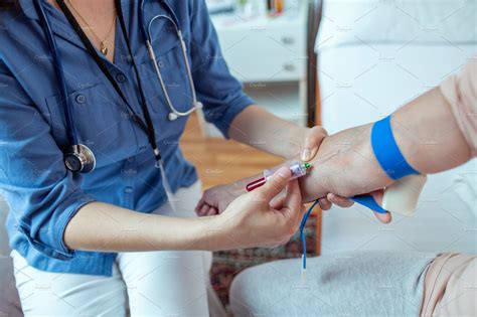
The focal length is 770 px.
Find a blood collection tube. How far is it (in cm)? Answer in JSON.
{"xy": [269, 172], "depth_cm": 116.5}
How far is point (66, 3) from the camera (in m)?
1.13
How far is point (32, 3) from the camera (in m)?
1.06
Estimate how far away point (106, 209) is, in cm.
110.0
